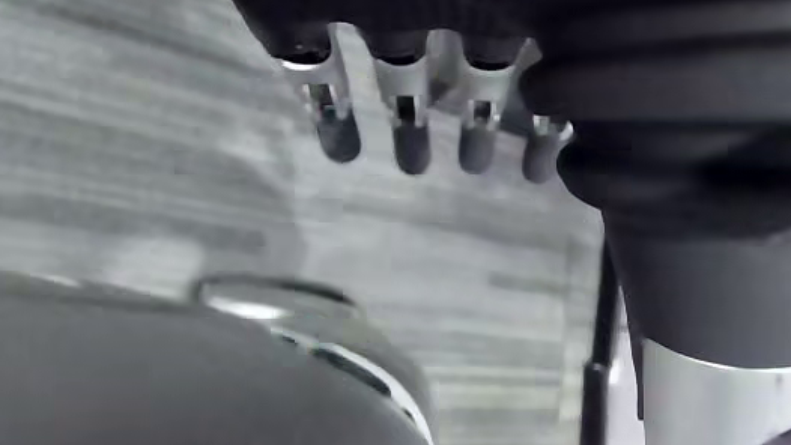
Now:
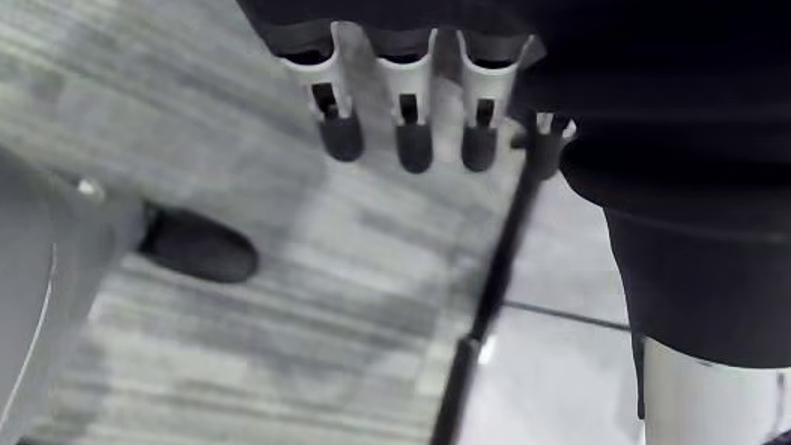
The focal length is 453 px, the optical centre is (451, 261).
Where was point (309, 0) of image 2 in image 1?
on the gripper
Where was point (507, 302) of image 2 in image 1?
[622, 326]
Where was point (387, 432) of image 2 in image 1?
out of view
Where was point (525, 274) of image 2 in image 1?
hidden
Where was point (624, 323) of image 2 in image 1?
hidden
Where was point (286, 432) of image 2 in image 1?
out of view
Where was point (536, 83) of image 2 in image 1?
on the gripper
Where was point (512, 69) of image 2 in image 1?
on the gripper
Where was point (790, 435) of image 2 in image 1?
on the gripper
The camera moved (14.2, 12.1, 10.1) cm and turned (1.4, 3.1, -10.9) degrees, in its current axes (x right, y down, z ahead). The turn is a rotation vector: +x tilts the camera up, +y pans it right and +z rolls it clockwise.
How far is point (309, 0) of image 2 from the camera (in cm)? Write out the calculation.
Match in image 1: it moves with the camera, so can't triangulate
Depth: about 8.4 cm
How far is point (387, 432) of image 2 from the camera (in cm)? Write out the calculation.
Match in image 1: out of view, so can't triangulate
Depth: about 67.1 cm
